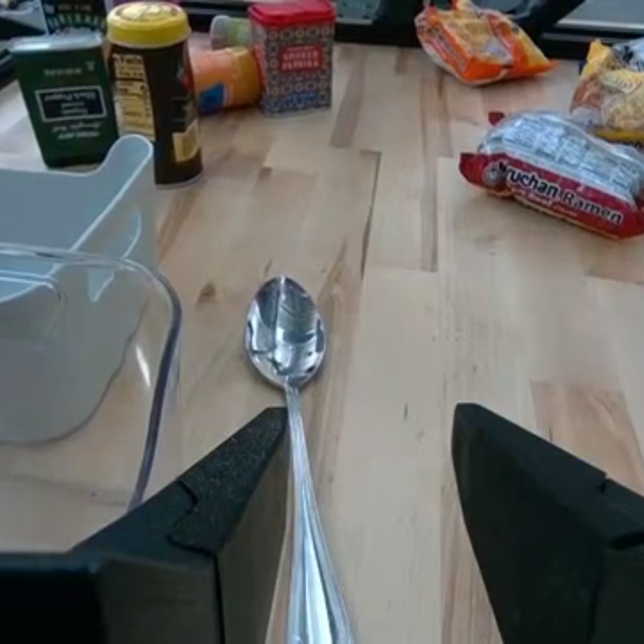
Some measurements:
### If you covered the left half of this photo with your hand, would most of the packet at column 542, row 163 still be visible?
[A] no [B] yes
[B] yes

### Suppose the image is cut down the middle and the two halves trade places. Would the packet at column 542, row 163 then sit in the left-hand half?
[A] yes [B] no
[A] yes

